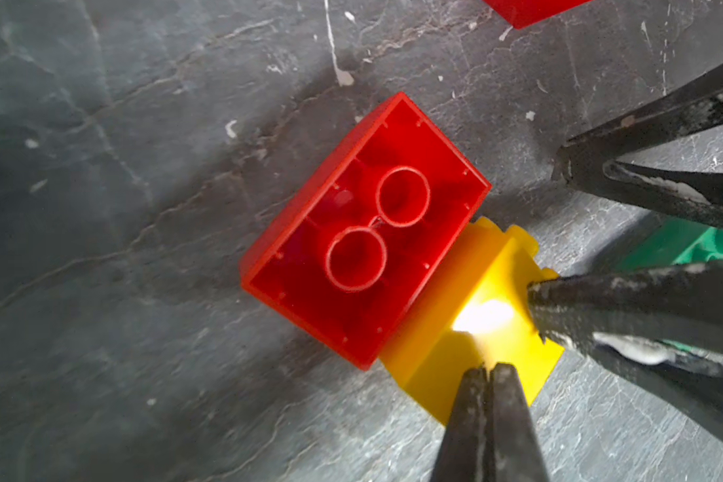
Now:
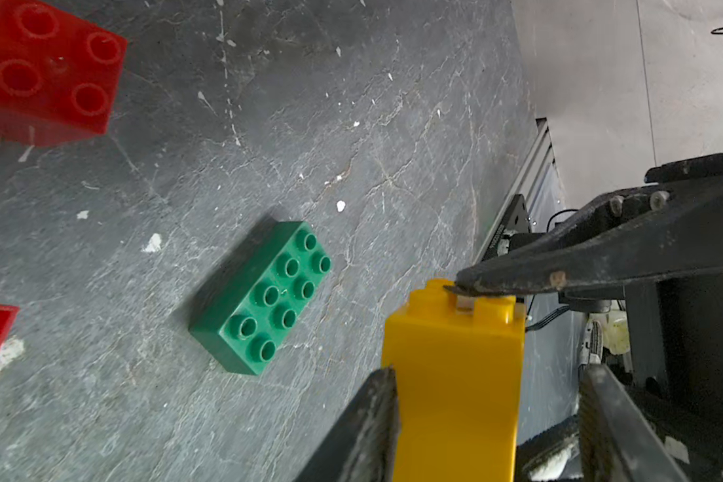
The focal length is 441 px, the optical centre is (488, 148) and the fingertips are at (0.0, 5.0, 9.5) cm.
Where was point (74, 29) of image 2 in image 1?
out of view
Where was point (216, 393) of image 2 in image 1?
[592, 382]
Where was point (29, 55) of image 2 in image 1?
out of view
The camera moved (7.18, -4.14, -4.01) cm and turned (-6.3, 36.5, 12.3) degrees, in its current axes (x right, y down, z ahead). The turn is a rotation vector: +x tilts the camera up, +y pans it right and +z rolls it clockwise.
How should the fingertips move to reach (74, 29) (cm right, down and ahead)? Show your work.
Same point in image 1: out of view, so can't triangulate
Estimated depth ≈ 13.2 cm
Right of the camera ≈ -12.4 cm
Down from the camera ≈ -3.3 cm
Offset = (right, down, depth) - fingertips = (-12.4, -3.3, 13.2) - (0.0, 5.0, 9.5) = (-12.4, -8.3, 3.7) cm
Between the fingers? no
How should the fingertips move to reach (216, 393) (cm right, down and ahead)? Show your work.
Same point in image 1: (592, 382)
Lens distortion: small
Without the rotation = (592, 382) rotated by (6.3, -36.5, -12.3) degrees = (347, 331)
Parallax in x = 347 - 216 = 131 px
Pixels from centre = 347 - 488 = -141 px
Depth = (focal length * move right - pixels from centre * move ahead) / parallax = (441 * 7.18 - (-141) * (-4.01)) / 131 = (3166.38 - 565.41) / 131 = 2600.97 / 131 = 19.9 cm
Right of the camera ≈ -12.4 cm
Down from the camera ≈ 10.4 cm
Offset = (right, down, depth) - fingertips = (-12.4, 10.4, 19.9) - (0.0, 5.0, 9.5) = (-12.4, 5.4, 10.4) cm
Between the fingers? no
